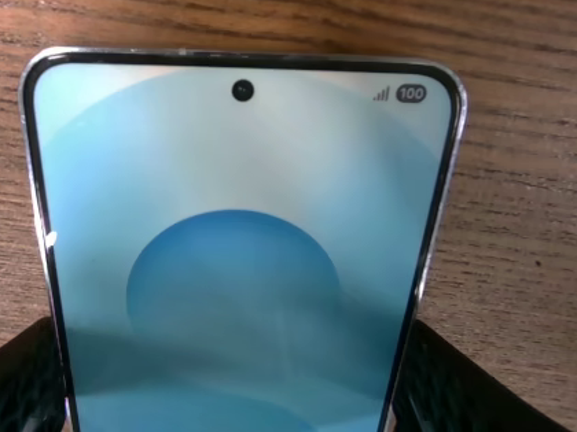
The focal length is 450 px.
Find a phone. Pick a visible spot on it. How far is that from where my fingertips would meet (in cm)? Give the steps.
Where the fingertips would meet: at (225, 343), depth ~ 9.5 cm
Phone: at (239, 170), depth ~ 7.3 cm
Forward = object depth - fingertip depth = 7.3 - 9.5 = -2.2 cm
Right of the fingertips ~ 0.3 cm
Down from the fingertips ~ -3.6 cm
Straight-line distance = sqrt(forward**2 + right**2 + down**2) = sqrt((-2.2)**2 + 0.3**2 + (-3.6)**2) = 4.2 cm
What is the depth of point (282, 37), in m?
0.075
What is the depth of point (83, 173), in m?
0.073
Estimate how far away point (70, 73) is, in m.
0.068
